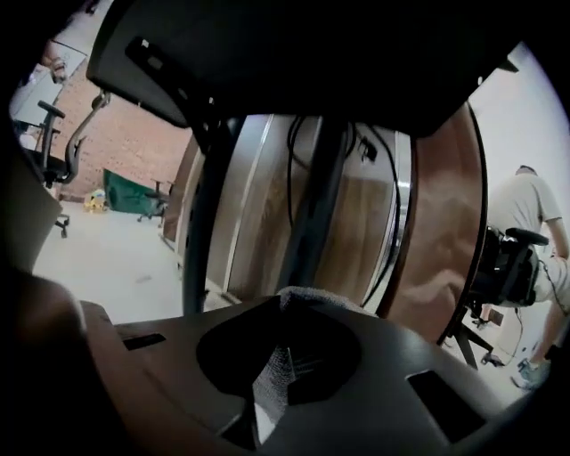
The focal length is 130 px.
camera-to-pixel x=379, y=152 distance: 22.5 cm.
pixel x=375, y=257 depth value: 22.0 cm.
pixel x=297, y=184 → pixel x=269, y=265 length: 20.6 cm.
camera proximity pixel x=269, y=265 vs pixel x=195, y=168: Pixel x=269, y=265.
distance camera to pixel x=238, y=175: 39.2 cm.
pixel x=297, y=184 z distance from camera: 30.7 cm.
